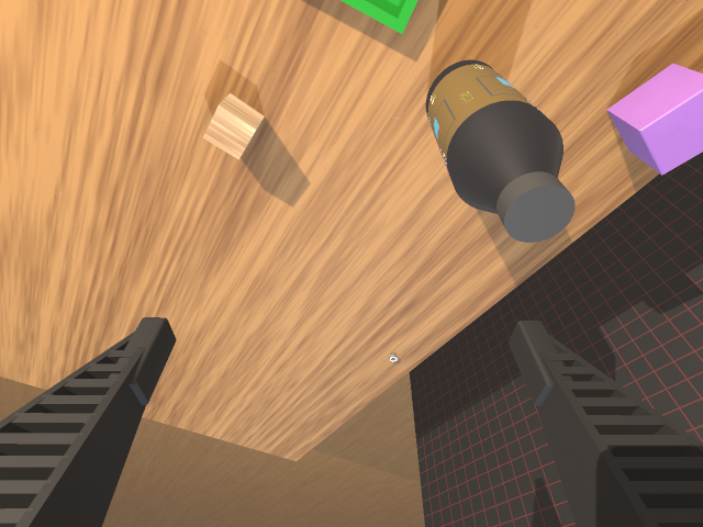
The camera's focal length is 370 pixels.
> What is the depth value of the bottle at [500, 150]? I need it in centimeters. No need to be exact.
18 centimeters
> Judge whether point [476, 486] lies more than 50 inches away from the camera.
no
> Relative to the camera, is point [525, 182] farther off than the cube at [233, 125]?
no
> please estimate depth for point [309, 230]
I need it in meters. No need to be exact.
0.38 meters
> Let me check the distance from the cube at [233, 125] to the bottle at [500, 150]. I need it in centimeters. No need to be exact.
20 centimeters
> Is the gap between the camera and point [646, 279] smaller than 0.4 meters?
no
